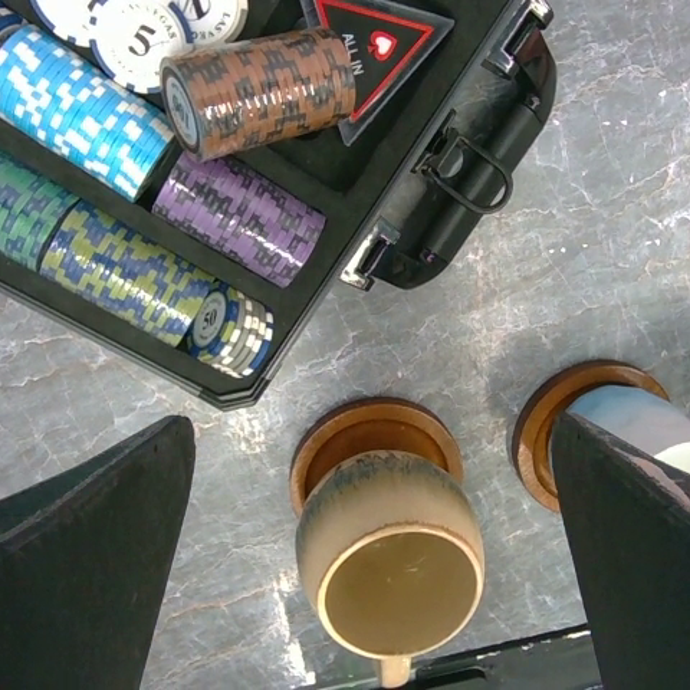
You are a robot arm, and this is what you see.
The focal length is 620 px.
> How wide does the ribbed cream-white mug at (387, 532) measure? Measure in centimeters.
~9.8 centimeters
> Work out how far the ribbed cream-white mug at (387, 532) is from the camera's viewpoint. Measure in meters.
~0.298 meters
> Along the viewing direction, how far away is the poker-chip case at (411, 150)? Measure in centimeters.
~28.4 centimeters
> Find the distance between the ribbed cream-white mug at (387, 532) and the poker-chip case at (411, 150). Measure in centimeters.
~18.0 centimeters
